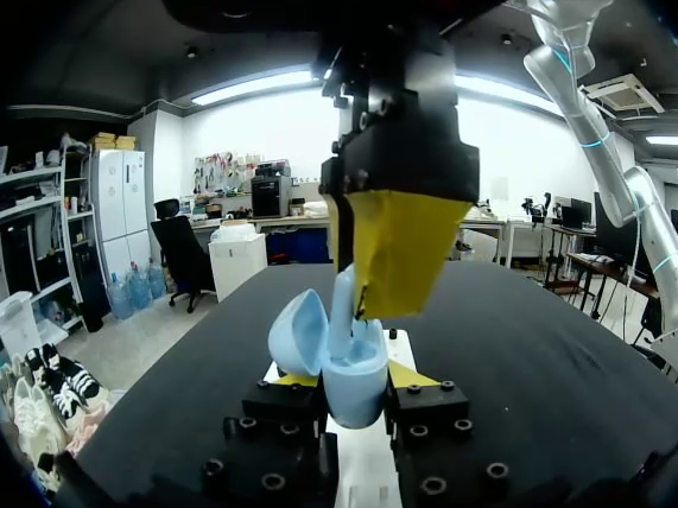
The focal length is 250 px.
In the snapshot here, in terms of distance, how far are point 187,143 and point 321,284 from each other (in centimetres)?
388.5

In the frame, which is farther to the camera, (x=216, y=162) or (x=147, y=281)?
(x=216, y=162)

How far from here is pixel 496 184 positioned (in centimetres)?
240.4

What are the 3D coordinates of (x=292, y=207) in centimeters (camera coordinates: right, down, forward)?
(-53.1, -53.6, 280.1)

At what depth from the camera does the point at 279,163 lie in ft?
8.69

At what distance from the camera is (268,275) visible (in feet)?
2.02

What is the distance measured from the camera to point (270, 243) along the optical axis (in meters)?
2.81

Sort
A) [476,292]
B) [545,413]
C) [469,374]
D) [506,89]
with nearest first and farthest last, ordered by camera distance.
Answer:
[545,413]
[469,374]
[476,292]
[506,89]

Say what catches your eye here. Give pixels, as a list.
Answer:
- light blue earbud case [355,386]

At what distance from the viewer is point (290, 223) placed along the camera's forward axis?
2.57m

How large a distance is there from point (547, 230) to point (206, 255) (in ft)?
13.41

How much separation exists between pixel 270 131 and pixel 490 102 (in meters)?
2.98

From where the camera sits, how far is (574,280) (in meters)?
2.17

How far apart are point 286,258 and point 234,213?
3.272ft

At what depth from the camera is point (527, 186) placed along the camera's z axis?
256.1 centimetres

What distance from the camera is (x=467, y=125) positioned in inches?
100.95

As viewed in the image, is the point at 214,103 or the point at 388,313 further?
the point at 214,103

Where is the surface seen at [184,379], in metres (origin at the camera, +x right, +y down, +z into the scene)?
(-0.187, 0.144, 0.229)
